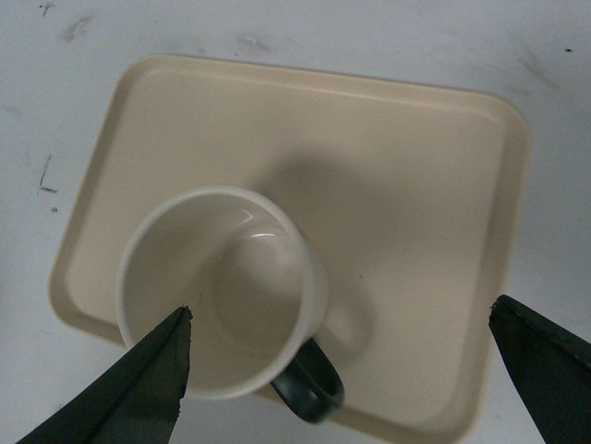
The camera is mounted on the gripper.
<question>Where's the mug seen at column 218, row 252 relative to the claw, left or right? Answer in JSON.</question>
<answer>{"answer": "left"}</answer>
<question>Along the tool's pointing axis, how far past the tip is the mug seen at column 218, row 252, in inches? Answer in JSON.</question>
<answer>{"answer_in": 5.2}</answer>
